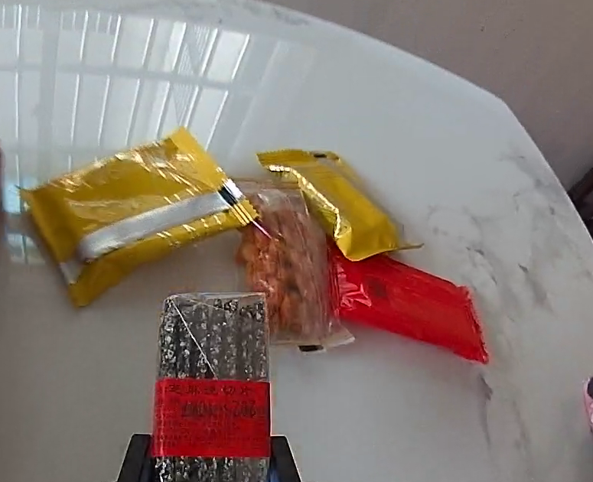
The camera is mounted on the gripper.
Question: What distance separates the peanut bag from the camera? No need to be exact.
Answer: 225 millimetres.

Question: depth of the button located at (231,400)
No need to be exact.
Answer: I can't answer that: there isn't a button in the photo.

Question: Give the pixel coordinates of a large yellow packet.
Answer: (135,214)

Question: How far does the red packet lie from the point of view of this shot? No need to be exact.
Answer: That's 255 millimetres.

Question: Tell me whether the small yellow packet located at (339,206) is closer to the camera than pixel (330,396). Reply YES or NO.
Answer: NO

